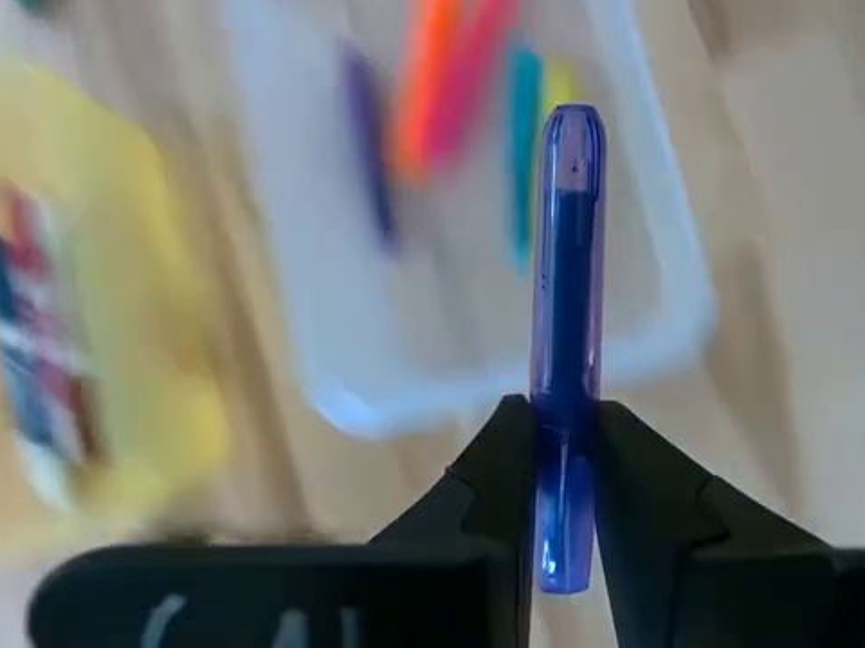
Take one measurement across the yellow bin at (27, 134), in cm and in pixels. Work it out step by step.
Physical size ≈ 22.3 cm
Edge pixels: (81, 94), (81, 540)
Size in the image = 540 - 94 = 446 px
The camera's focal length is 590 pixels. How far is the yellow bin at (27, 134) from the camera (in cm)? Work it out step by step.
Distance from the camera = focal length * physical size / size in the image = 590 * 22.3 / 446 = 29.5 cm
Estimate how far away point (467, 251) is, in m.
0.242
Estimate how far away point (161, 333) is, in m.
0.277
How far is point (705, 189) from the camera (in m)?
0.221
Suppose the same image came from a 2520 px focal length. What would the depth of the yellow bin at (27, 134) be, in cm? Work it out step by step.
Distance from the camera = focal length * physical size / size in the image = 2520 * 22.3 / 446 = 126.0 cm
